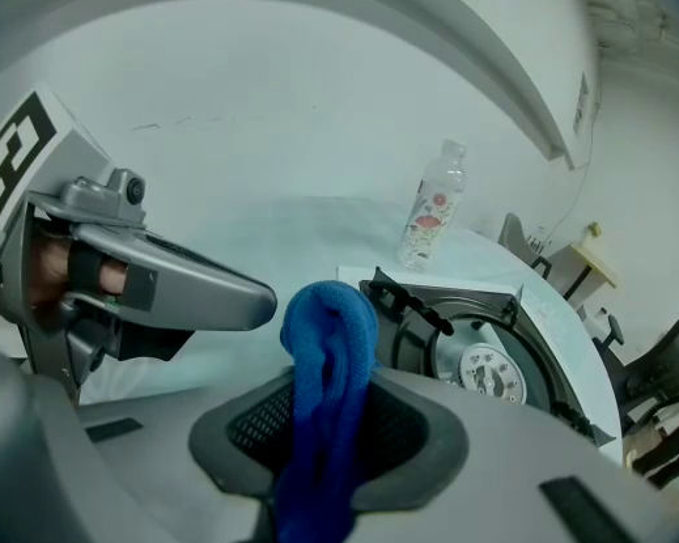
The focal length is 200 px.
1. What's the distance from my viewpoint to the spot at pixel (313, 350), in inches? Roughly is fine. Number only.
3
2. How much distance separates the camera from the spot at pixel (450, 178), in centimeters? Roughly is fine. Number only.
27
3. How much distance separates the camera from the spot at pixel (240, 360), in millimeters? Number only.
191
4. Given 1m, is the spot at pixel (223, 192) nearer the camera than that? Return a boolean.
True
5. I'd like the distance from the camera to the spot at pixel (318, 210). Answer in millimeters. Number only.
543
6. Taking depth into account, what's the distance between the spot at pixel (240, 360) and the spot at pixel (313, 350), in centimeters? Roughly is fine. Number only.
15
